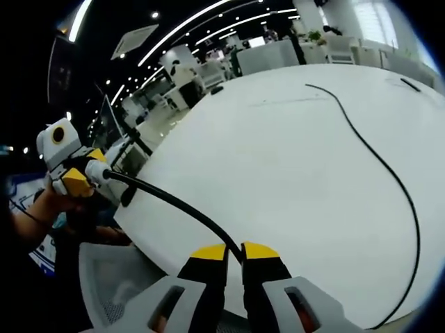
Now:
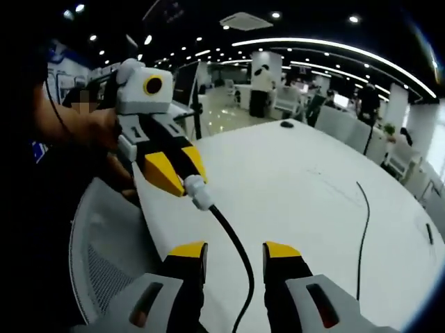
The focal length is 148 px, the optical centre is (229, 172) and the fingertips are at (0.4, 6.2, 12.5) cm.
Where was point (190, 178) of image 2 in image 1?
[87, 166]
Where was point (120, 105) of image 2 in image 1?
[49, 163]
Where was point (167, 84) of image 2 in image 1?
[70, 125]
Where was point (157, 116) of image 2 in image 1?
[74, 154]
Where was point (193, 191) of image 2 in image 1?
[90, 172]
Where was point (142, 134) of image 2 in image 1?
[65, 169]
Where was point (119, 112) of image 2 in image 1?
[52, 170]
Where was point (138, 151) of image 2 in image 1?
[62, 181]
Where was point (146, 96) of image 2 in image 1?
[58, 146]
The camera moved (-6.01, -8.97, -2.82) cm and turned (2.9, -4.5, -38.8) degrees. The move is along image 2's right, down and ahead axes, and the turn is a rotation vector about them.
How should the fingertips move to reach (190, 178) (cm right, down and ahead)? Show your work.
Same point in image 1: (87, 166)
Lens distortion: too large to triangulate
Depth ≈ 13.8 cm
Right of the camera = (x - centre x) * depth / focal length = (190 - 229) * 13.8 / 148 = -3.6 cm
Down from the camera = (y - centre y) * depth / focal length = (178 - 172) * 13.8 / 148 = 0.6 cm
Offset = (right, down, depth) - fingertips = (-3.6, 0.6, 13.8) - (0.4, 6.2, 12.5) = (-4.0, -5.6, 1.3) cm
Would closing now pinch that exact spot? no
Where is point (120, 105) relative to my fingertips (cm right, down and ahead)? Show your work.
Same point in image 1: (49, 163)
Lens distortion: too large to triangulate
Depth ≈ 13.8 cm
Right of the camera ≈ -14.1 cm
Down from the camera ≈ -8.8 cm
Offset = (right, down, depth) - fingertips = (-14.1, -8.8, 13.8) - (0.4, 6.2, 12.5) = (-14.5, -15.0, 1.3) cm
Would closing now pinch that exact spot? no
